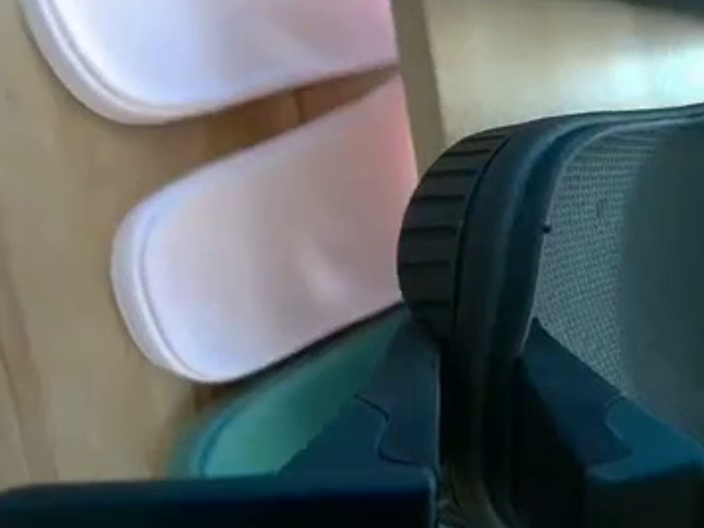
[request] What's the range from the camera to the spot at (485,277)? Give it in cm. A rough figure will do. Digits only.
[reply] 9
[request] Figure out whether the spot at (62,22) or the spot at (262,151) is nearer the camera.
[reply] spot at (62,22)
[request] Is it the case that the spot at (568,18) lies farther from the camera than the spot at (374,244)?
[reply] Nope.
